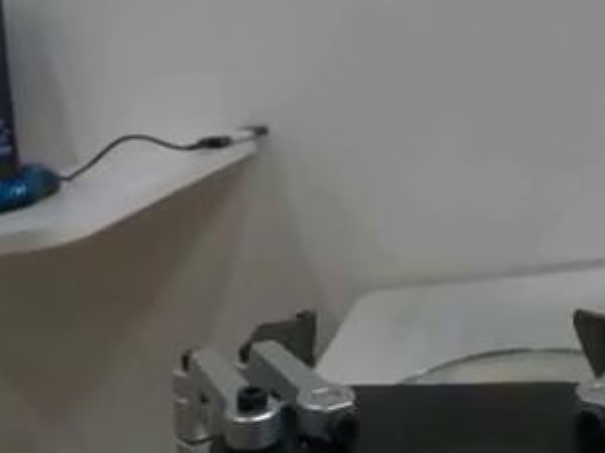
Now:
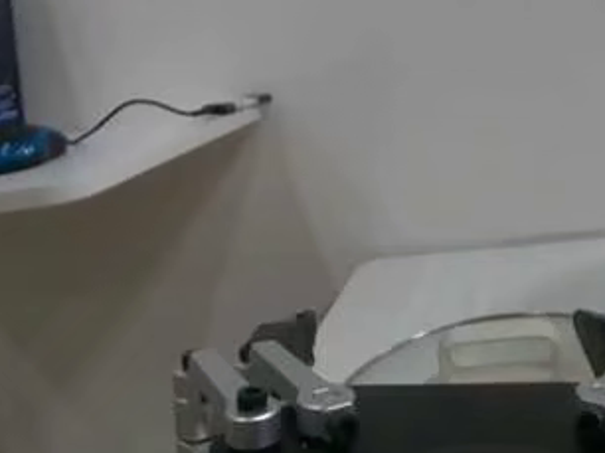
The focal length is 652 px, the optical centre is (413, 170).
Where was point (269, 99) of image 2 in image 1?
[266, 132]
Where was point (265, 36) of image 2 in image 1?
[261, 68]
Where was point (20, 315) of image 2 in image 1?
[14, 352]
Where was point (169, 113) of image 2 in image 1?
[163, 148]
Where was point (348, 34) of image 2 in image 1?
[344, 65]
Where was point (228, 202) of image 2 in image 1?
[225, 235]
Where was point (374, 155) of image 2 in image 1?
[372, 186]
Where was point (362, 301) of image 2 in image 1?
[362, 337]
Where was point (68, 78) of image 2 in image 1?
[62, 112]
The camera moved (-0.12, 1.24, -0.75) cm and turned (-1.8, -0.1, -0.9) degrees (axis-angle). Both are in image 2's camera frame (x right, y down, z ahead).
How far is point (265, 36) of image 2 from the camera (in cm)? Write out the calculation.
Match in image 1: (261, 68)
Lens distortion: small
Corrected for the turn = (261, 68) rotated by (1.8, 0.1, 0.9) degrees = (263, 45)
Disparity in y = 45 - 36 = 9 px, too small to triangulate
Depth ≈ 77.7 cm
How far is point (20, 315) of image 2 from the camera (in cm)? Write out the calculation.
Match in image 1: (14, 352)
Lens distortion: small
Corrected for the turn = (14, 352) rotated by (1.8, 0.1, 0.9) degrees = (16, 324)
Disparity in y = 324 - 315 = 9 px, too small to triangulate
Depth ≈ 94.4 cm
